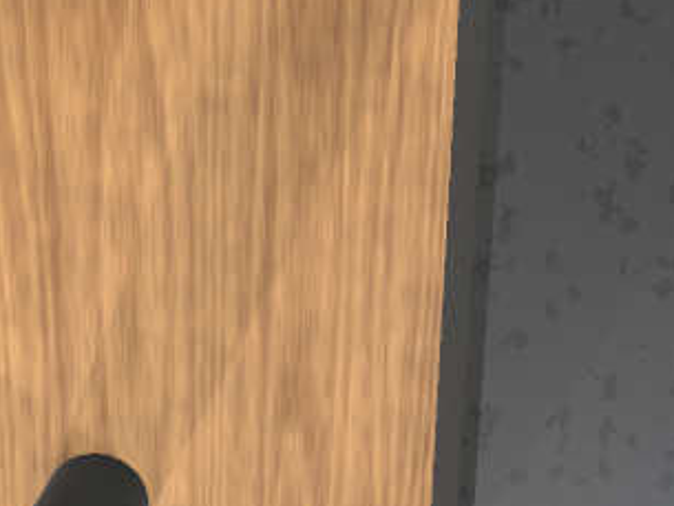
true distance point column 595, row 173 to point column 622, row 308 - 1.9 cm
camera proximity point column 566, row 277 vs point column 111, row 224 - point column 566, row 277
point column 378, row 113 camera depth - 73.6 cm
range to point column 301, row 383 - 78.5 cm
